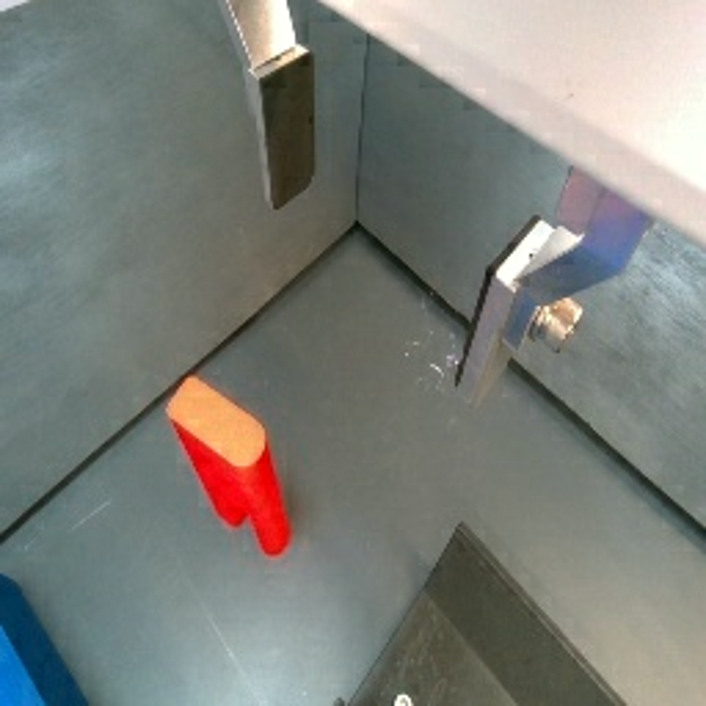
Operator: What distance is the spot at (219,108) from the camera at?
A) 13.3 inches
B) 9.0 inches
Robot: A
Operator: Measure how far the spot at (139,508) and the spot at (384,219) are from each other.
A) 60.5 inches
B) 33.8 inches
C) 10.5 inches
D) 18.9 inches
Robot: C
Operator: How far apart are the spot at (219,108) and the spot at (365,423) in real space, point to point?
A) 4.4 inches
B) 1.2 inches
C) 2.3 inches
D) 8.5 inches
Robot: D
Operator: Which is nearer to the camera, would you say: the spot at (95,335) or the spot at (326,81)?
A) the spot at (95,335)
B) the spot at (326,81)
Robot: A
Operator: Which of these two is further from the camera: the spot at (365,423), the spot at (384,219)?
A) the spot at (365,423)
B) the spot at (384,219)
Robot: B
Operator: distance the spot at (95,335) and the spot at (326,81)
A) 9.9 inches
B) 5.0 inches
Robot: A
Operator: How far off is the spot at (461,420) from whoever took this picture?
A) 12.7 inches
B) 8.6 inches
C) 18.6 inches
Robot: A
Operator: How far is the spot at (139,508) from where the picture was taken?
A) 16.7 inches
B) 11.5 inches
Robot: B
